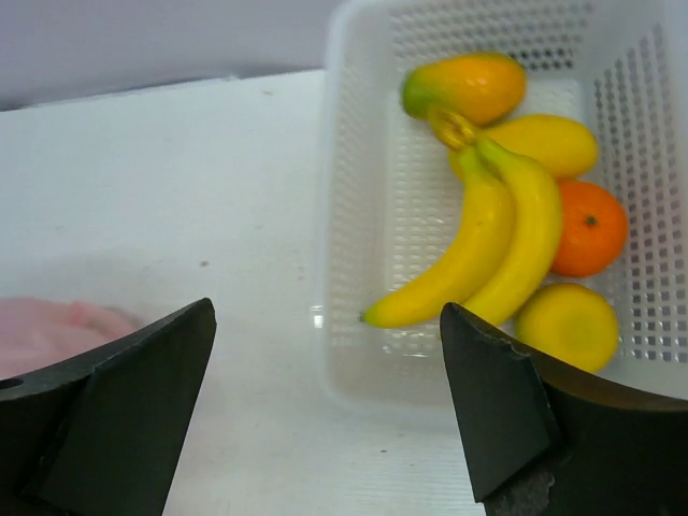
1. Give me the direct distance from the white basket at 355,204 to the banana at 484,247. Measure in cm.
Approximately 12.7 centimetres
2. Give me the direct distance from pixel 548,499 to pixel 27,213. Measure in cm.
Approximately 63.2 centimetres
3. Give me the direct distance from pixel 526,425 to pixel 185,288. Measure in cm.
Approximately 42.8 centimetres
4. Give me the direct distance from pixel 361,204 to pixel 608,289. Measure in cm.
Approximately 21.6 centimetres
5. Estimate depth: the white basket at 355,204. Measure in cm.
Approximately 38.0 centimetres
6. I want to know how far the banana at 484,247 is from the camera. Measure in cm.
Approximately 30.0 centimetres
